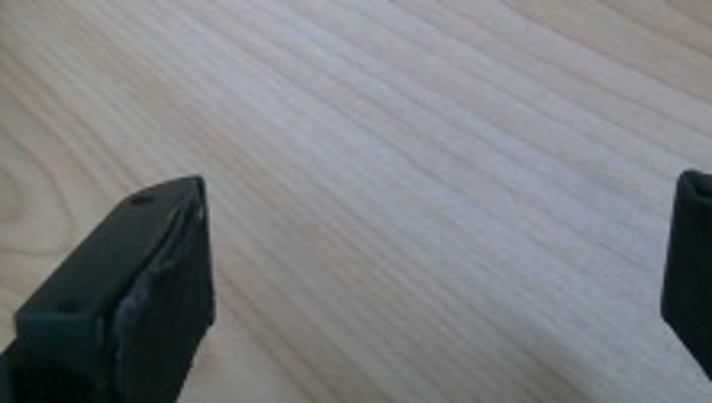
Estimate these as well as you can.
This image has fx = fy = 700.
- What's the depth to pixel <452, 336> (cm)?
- 13.0 cm
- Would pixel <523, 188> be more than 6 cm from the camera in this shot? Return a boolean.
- true
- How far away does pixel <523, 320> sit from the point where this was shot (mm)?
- 131 mm
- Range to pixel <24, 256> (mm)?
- 139 mm
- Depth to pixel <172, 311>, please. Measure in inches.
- 3.1 in
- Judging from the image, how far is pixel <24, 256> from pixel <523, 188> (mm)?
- 99 mm
